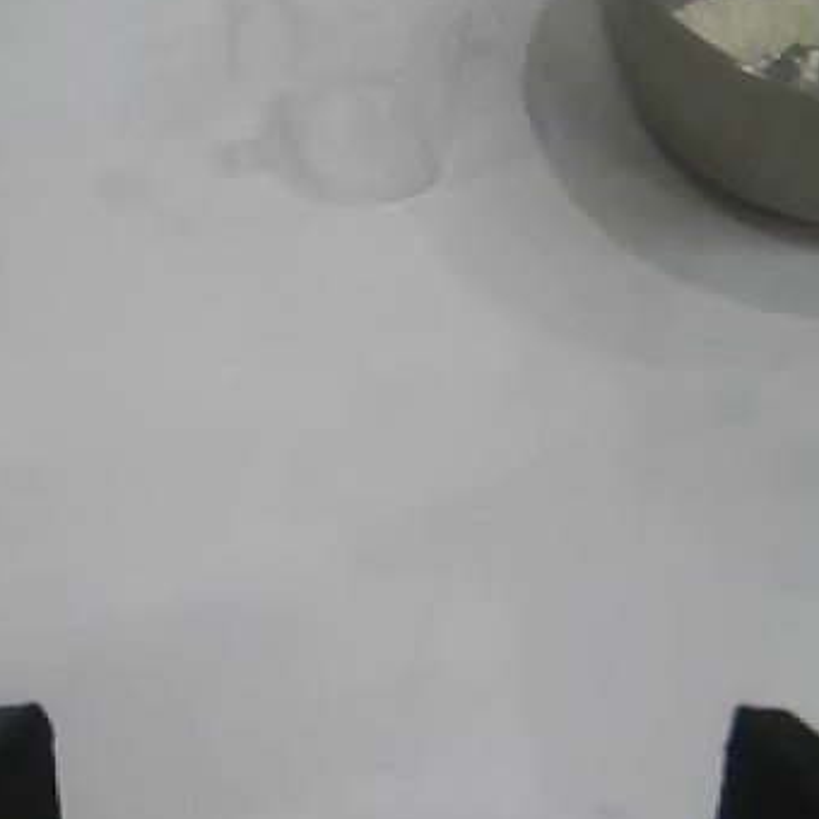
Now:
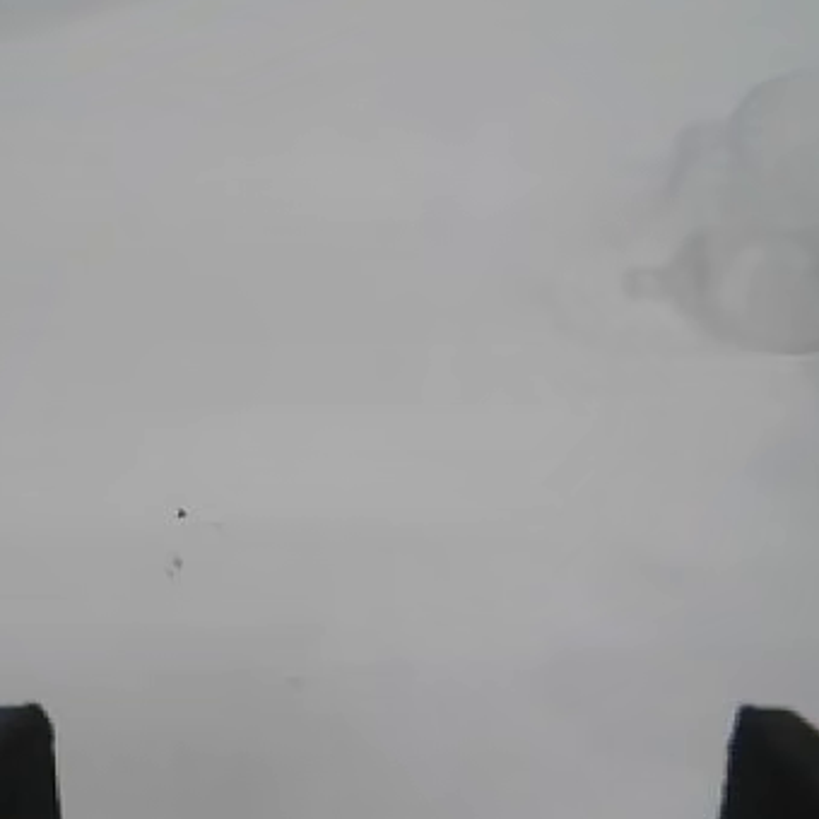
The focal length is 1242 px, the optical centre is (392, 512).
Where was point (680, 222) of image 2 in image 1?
[254, 87]
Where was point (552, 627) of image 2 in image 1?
[230, 539]
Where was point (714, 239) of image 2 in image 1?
[292, 98]
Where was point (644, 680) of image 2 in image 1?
[331, 565]
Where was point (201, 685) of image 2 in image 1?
out of view
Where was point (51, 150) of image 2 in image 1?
out of view
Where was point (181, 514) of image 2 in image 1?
out of view
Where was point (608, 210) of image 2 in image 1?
[177, 90]
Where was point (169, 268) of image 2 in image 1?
out of view
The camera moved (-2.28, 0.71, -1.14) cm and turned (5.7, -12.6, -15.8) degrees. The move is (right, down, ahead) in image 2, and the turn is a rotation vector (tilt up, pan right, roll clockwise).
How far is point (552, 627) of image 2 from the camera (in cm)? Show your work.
Same point in image 1: (230, 539)
Lens distortion: small
Without the rotation = (230, 539) rotated by (-5.7, 12.6, 15.8) degrees = (483, 654)
Parallax in x = 483 − 552 = -69 px
Pixels from centre = 483 − 392 = 91 px
Depth = (focal length × move right − pixels from centre × move ahead) / parallax = (1242 × (-2.28) − 91 × (-1.14)) / (-69) = (-2831.76 − (-103.74)) / (-69) = -2728.02 / (-69) = 39.5 cm
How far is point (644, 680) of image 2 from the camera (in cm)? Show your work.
Same point in image 1: (331, 565)
Lens distortion: small
Without the rotation = (331, 565) rotated by (-5.7, 12.6, 15.8) degrees = (574, 709)
Parallax in x = 574 − 644 = -70 px
Pixels from centre = 574 − 392 = 182 px
Depth = (focal length × move right − pixels from centre × move ahead) / parallax = (1242 × (-2.28) − 182 × (-1.14)) / (-70) = (-2831.76 − (-207.48)) / (-70) = -2624.28 / (-70) = 37.5 cm
